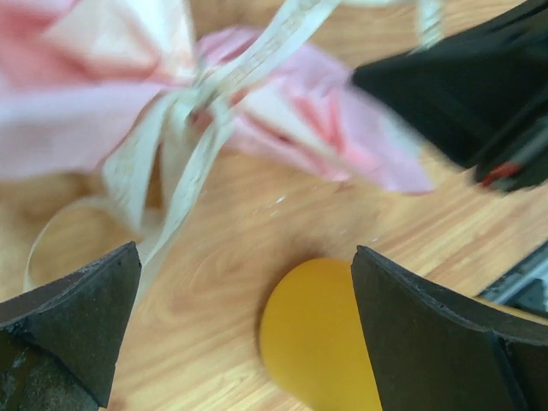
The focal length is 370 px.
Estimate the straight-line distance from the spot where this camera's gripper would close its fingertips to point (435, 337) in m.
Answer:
0.080

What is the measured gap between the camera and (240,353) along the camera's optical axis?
300mm

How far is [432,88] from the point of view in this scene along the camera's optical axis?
19.0 cm

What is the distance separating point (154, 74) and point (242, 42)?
74mm

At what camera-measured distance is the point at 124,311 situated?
0.126m

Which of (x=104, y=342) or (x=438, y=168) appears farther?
(x=438, y=168)

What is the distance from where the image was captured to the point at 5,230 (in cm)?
20.6

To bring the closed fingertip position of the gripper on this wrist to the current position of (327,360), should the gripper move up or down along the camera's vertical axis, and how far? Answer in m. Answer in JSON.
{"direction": "down", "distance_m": 0.082}

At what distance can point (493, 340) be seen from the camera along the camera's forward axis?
2.65 inches

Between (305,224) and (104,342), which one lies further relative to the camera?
(305,224)

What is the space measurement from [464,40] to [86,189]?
0.746 ft

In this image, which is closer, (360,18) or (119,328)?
(119,328)

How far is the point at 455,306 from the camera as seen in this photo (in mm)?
90

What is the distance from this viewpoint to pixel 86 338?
0.312 ft

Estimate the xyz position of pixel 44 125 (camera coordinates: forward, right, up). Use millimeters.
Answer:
(148, -97, 34)

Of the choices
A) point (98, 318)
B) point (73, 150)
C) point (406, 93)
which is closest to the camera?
point (98, 318)

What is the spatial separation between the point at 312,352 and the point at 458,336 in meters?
0.188

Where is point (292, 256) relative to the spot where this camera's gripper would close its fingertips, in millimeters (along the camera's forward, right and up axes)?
(178, 27, -26)

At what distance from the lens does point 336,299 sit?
0.259m

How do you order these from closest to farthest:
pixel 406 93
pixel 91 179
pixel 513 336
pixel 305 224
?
pixel 513 336 → pixel 406 93 → pixel 91 179 → pixel 305 224

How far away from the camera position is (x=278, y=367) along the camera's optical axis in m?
0.282

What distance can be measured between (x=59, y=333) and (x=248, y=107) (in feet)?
0.575

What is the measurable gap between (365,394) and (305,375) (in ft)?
0.166

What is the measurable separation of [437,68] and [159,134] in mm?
143

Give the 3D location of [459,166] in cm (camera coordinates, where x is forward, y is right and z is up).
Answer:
(19.9, 9.6, 2.0)

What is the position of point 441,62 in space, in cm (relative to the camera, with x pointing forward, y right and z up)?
(18.0, 7.9, 6.7)

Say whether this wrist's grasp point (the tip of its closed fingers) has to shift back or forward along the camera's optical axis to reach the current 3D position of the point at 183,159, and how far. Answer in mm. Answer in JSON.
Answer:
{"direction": "forward", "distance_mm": 69}
